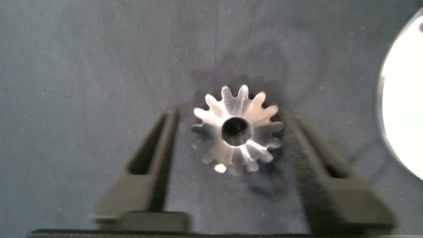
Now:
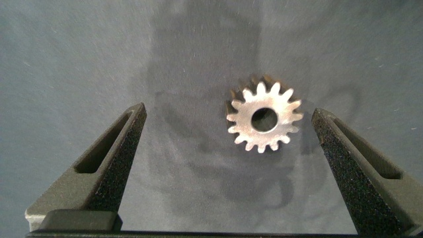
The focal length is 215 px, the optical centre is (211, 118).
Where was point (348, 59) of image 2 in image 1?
[234, 214]
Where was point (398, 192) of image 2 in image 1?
on the gripper
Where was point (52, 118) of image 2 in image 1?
out of view
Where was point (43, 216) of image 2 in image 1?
on the gripper
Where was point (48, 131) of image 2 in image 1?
out of view
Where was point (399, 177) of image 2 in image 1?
on the gripper
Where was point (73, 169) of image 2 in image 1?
on the gripper
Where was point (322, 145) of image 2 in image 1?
on the gripper
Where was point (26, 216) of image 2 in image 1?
on the gripper
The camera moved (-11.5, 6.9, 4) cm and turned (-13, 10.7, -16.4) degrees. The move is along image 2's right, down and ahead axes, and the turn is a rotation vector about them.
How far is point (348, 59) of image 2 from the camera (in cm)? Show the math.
Same point in image 1: (234, 214)
Lens distortion: small
Without the rotation = (234, 214) rotated by (13, -10.7, 16.4) degrees = (174, 158)
Disparity in x = 174 − 348 = -174 px
Pixels from centre = 174 − 211 = -37 px
Depth = (focal length × move right − pixels from centre × move ahead) ÷ disparity = (215 × (-11.5) − (-37) × 4) ÷ (-174) = (-2472.5 − (-148)) ÷ (-174) = -2324.5 ÷ (-174) = 13.4 cm
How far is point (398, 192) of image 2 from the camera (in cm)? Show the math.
Same point in image 1: it moves with the camera, so can't triangulate
Estimated depth ≈ 7.0 cm
